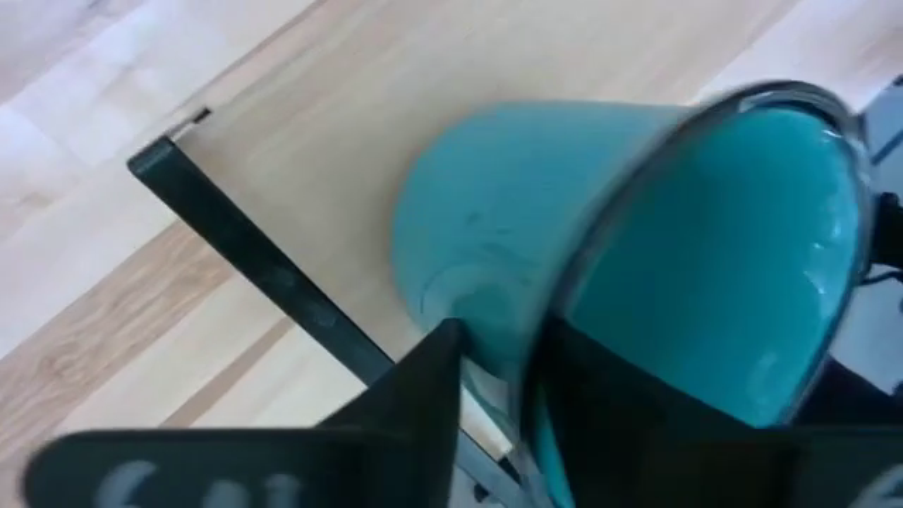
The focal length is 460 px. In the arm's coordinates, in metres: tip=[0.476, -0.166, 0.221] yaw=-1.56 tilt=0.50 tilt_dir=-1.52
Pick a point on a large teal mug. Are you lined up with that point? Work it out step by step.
Large teal mug: at (728, 227)
Where the gripper would land: (404, 264)
Error right in the image ≈ 0.085 m
Error up in the image ≈ 0.017 m
Image right, in the arm's axes = (cos(yaw), sin(yaw)) = (cos(-1.56), sin(-1.56)) = (0.011, -1.000)
Image up, in the arm's axes = (-sin(yaw), cos(yaw)) = (1.000, 0.011)
Move = error right × image right + error up × image up = 0.085 × (0.011, -1.000) + 0.017 × (1.000, 0.011) = (0.018, -0.085) m
Goal = tip + move = (0.476, -0.166) + (0.018, -0.085) = (0.494, -0.251) m
Length of the move = √(0.018² + (-0.085)²) = 0.087 m
Lined up (within 0.02 m)? 0.087 ≥ 0.02, so no
